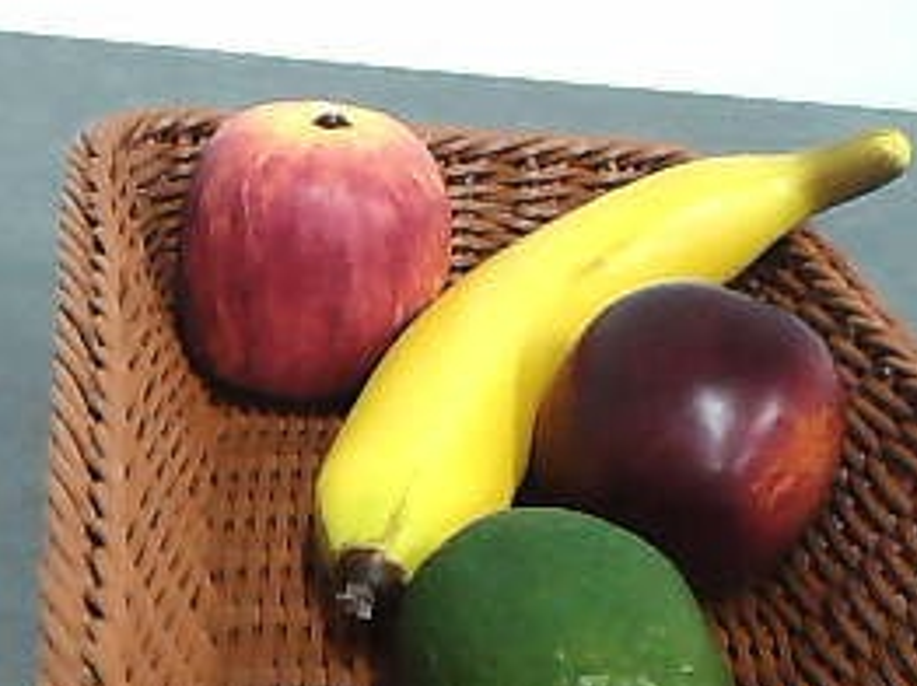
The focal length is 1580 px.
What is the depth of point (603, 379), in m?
0.341
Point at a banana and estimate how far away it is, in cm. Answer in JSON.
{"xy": [533, 334], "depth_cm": 37.1}
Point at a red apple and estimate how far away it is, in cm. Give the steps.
Location: (313, 243)
Opposite edges: (316, 103), (316, 400)
Apparent size = 400 - 103 = 297 px
Actual size ≈ 7.4 cm
Depth = focal length · actual size / apparent size = 1580 · 7.4 / 297 = 39.4 cm
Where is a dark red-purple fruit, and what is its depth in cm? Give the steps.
Location: (698, 421)
Opposite edges: (572, 365), (827, 489)
Apparent size = √((827 - 572)² + (489 - 365)²) = 284 px
Actual size ≈ 5.9 cm
Depth = focal length · actual size / apparent size = 1580 · 5.9 / 284 = 32.8 cm
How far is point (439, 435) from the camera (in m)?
0.334
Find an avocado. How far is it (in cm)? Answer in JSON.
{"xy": [568, 666], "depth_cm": 25.1}
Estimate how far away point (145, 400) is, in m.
0.335
